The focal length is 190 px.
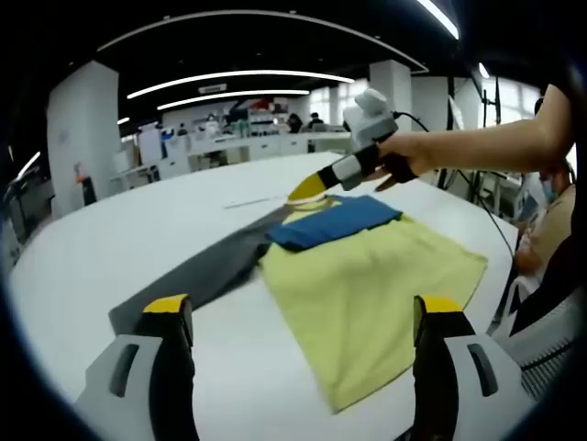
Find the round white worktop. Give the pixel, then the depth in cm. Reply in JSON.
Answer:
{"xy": [138, 220], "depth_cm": 45.2}

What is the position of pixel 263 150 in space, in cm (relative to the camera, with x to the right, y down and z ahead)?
(-48.4, -85.7, 236.9)

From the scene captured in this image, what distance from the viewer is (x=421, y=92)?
3.22 m

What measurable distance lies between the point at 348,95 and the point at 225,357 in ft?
19.41

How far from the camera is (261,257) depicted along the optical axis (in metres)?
0.31

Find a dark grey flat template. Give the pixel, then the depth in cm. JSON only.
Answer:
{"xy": [197, 276], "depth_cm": 26.9}

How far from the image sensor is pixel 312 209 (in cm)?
45.8

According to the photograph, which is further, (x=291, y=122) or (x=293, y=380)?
(x=291, y=122)

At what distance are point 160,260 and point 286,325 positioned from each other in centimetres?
27.8

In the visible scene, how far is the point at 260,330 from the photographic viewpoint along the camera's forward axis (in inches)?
7.77

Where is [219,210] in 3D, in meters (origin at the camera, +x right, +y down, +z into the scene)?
(-0.217, -0.017, 0.487)

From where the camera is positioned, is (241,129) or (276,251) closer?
(276,251)

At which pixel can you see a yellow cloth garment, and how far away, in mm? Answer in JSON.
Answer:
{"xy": [367, 294], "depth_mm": 236}

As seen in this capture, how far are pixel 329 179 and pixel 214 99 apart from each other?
6.10m

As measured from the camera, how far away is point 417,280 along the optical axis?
0.24 meters

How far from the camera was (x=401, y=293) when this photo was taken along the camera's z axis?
0.750 feet

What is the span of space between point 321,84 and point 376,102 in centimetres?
633.1

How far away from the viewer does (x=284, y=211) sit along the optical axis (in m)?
0.45

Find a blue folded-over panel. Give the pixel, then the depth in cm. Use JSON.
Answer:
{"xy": [335, 222], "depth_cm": 39.4}

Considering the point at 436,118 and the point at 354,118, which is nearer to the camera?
the point at 354,118

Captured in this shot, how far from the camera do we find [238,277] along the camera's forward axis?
275mm
